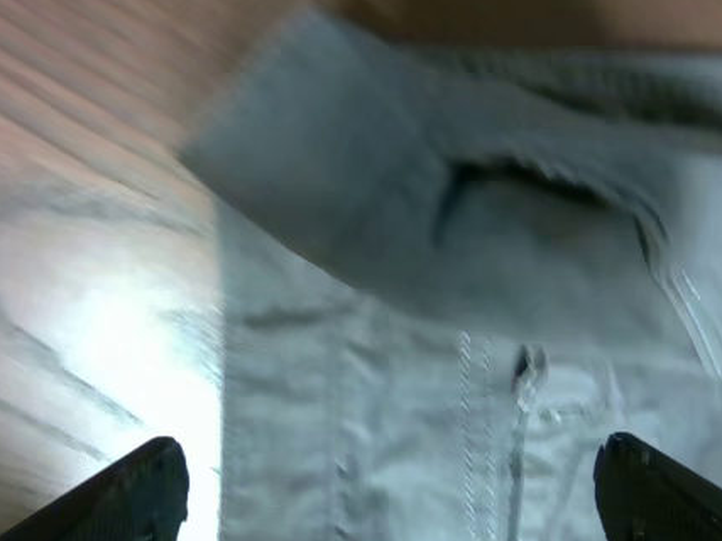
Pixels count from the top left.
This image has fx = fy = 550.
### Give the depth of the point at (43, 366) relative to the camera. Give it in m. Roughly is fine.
Around 0.18 m.

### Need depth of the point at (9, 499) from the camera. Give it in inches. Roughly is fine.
I'd say 7 in.

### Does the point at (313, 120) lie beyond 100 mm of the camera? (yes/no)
yes

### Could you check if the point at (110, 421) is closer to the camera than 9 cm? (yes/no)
no

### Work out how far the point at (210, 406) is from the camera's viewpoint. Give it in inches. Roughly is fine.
I'd estimate 7 in.

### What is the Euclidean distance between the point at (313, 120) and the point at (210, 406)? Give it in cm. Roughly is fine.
About 10 cm, straight-line.

